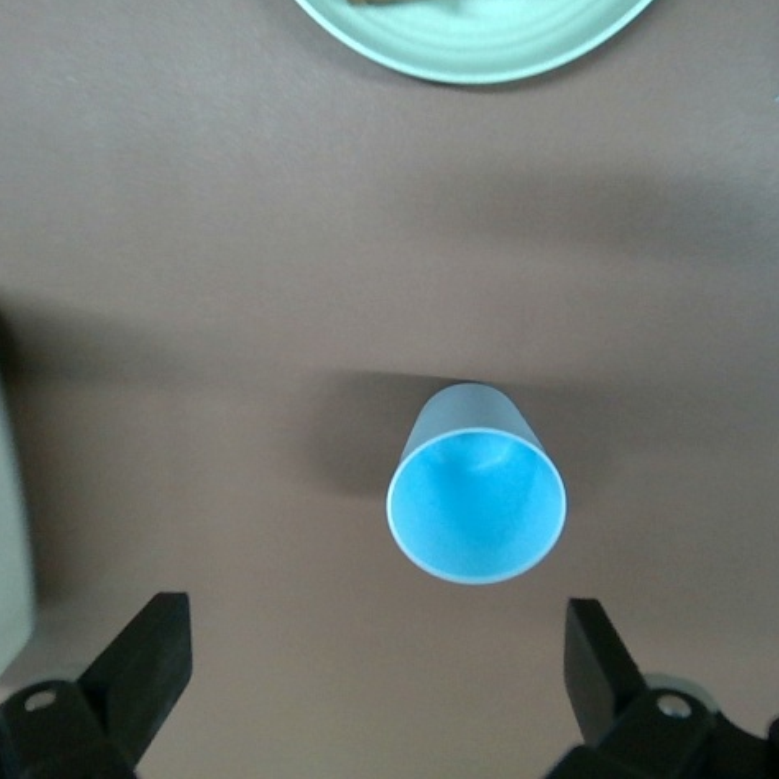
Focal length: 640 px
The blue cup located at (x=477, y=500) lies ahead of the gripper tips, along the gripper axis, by 175mm.
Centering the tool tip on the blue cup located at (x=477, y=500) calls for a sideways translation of 41mm right.
